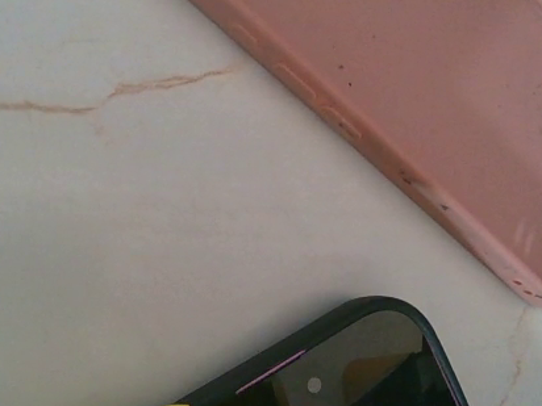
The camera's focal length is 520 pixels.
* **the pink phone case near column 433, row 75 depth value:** 13 cm.
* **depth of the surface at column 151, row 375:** 10 cm.
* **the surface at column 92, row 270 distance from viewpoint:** 10 cm.
